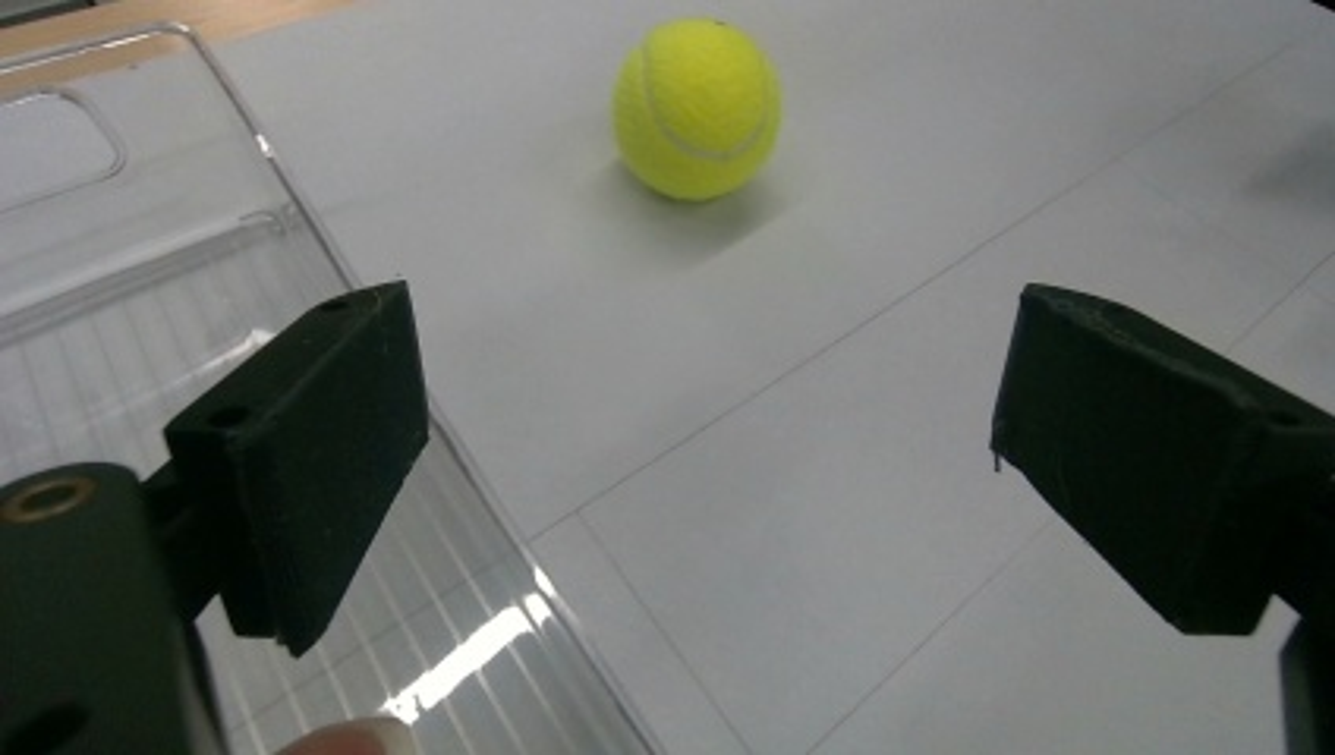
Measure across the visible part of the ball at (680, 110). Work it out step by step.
Actual size ≈ 6.4 cm
Edges: (612, 110), (782, 110)
Size in pixels = 782 − 612 = 170 px
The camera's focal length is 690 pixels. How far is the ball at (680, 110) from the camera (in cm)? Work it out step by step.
Distance from the camera = focal length × actual size ÷ size in pixels = 690 × 6.4 ÷ 170 = 26.0 cm
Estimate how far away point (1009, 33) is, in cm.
38.5
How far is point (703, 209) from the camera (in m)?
0.29
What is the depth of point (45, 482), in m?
0.07
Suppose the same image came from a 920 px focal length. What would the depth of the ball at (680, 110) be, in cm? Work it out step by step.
Distance from the camera = focal length × actual size ÷ size in pixels = 920 × 6.4 ÷ 170 = 34.6 cm
